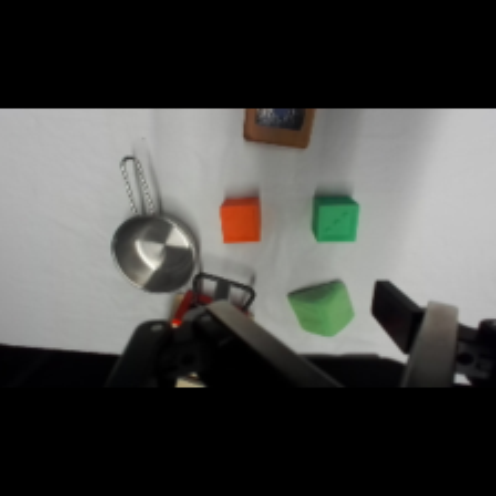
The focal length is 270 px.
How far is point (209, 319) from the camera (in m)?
0.107
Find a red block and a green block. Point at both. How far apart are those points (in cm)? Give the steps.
Red block: pixel (242, 220), depth ≈ 39.1 cm
Green block: pixel (328, 308), depth ≈ 44.5 cm
Gap across the image ≈ 20.0 cm
Depth gap = 44.5 - 39.1 = 5.4 cm
Distance = √(gap across the image² + depth gap²) = √(20.0² + 5.4²) = 20.7 cm
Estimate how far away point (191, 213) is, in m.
0.441
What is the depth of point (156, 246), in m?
0.467
